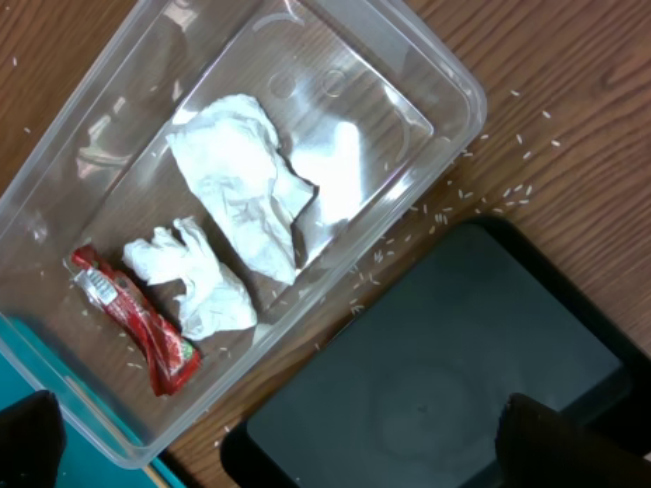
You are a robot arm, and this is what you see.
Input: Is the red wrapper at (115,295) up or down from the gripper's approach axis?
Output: It's down in the gripper's frame.
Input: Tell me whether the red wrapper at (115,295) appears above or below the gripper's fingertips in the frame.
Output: The red wrapper at (115,295) appears above the gripper's fingertips in the frame.
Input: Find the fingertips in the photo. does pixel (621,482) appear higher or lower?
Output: Pixel (621,482) is lower in the photo.
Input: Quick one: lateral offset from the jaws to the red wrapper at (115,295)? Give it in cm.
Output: About 13.2 centimeters left, I think.
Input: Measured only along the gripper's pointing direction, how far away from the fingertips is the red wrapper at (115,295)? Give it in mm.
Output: 245 millimeters more.
